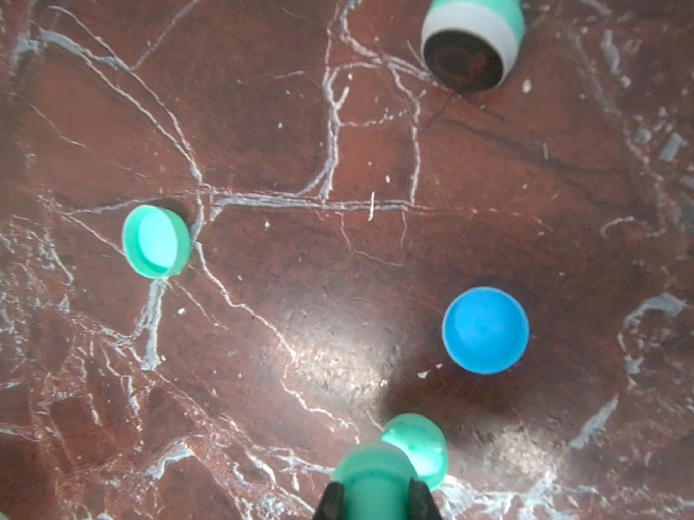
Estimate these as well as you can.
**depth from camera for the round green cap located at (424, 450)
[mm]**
126 mm.

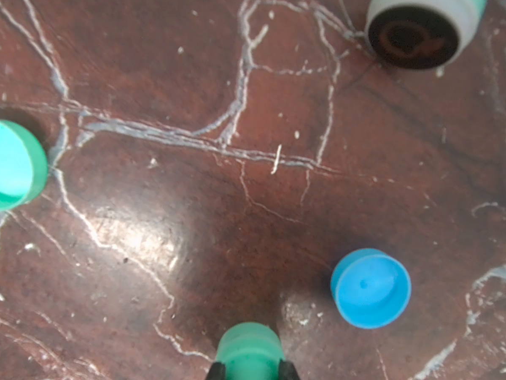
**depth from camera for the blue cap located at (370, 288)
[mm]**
107 mm.

